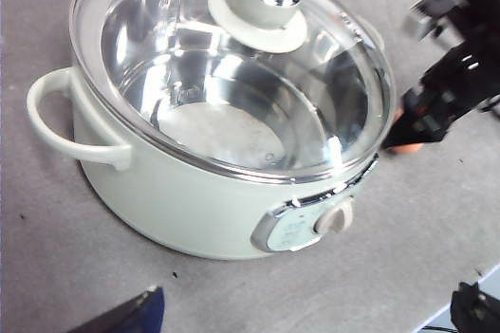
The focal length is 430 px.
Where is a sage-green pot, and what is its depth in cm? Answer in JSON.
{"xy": [171, 202], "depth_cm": 28.8}
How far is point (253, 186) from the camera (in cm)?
26.8
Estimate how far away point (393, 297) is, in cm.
42.0
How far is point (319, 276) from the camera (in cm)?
40.3
